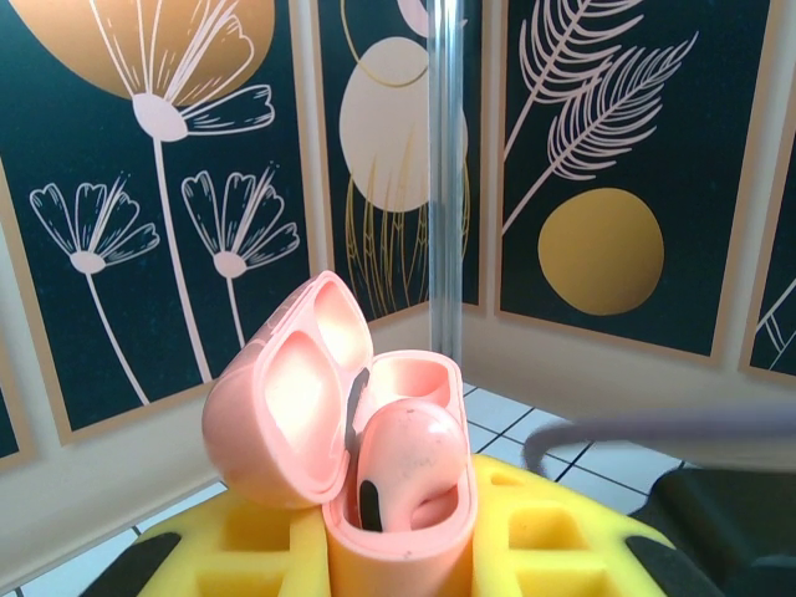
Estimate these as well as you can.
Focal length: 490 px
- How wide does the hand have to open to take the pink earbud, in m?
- 0.015 m
